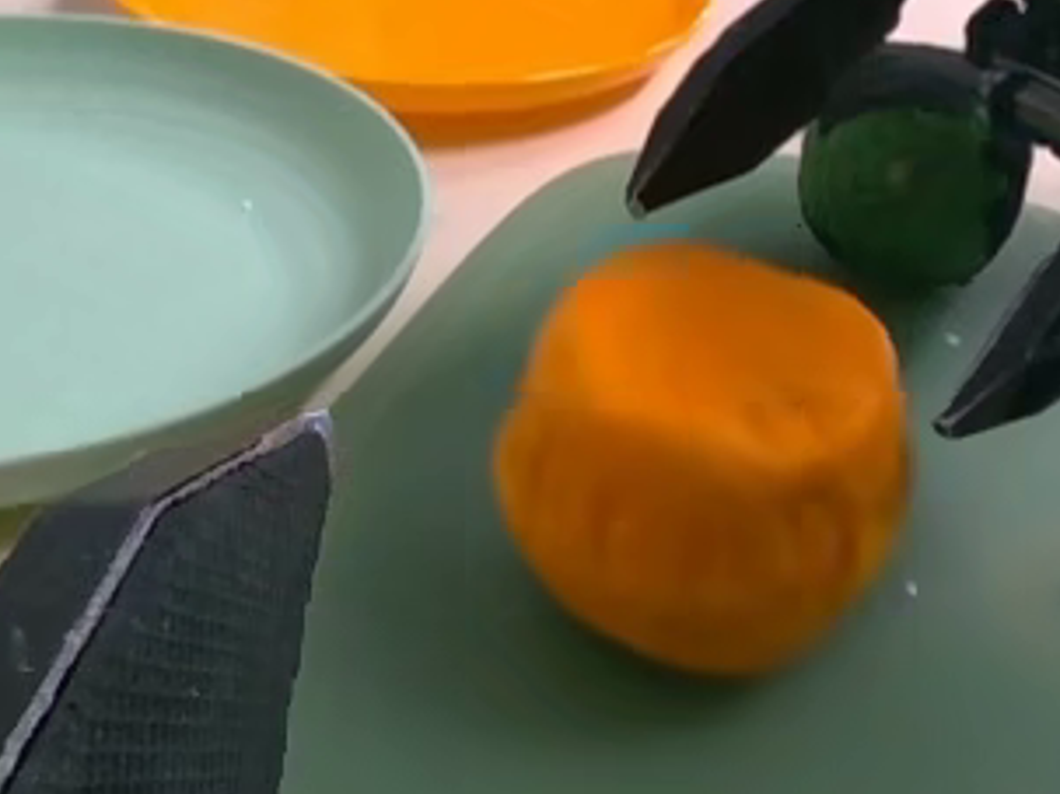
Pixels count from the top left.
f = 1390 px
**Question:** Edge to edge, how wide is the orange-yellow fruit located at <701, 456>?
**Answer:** 2.6 in

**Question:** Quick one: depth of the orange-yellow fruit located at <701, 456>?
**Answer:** 8.3 in

